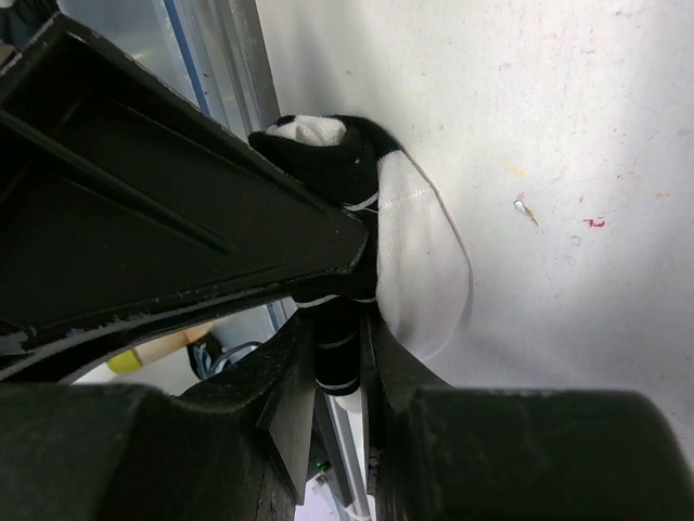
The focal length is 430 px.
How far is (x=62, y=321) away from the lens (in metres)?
0.085

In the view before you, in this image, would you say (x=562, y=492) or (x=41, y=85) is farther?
(x=41, y=85)

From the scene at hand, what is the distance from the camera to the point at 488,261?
0.347 ft

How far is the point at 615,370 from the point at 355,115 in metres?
0.092

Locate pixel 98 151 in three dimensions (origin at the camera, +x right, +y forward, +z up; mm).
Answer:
(-57, 94, 24)

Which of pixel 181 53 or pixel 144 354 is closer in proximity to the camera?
pixel 181 53

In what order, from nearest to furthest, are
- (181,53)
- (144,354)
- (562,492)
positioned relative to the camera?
1. (562,492)
2. (181,53)
3. (144,354)

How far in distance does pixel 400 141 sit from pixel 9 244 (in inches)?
3.59

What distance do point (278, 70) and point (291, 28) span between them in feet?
0.068

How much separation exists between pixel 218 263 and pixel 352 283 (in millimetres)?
40

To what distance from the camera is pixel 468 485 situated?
3.0 centimetres

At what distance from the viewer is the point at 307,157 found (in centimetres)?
11.2

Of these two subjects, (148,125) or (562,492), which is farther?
(148,125)

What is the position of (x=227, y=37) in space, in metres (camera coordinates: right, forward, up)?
(-0.051, 0.168, 0.088)

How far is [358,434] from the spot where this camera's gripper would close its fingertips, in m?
0.179

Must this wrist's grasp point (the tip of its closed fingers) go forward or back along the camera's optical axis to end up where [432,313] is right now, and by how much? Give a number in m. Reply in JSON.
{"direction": "back", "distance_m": 0.023}

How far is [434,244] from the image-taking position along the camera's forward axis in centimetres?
11.6

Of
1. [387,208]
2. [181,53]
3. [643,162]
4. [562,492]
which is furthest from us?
[181,53]

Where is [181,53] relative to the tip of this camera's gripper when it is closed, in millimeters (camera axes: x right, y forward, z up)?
(-83, 64, 122)

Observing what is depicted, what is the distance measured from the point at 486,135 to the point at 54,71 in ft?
0.288

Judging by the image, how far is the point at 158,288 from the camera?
94 mm

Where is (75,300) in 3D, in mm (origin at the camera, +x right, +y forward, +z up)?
(-58, 88, -9)

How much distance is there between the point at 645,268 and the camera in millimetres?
74

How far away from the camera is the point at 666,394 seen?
3.21 inches

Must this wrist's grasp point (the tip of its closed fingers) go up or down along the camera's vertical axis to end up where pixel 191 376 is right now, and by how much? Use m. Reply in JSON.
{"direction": "down", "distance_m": 0.207}

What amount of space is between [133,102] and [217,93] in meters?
0.121

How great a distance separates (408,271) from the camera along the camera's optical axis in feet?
0.388
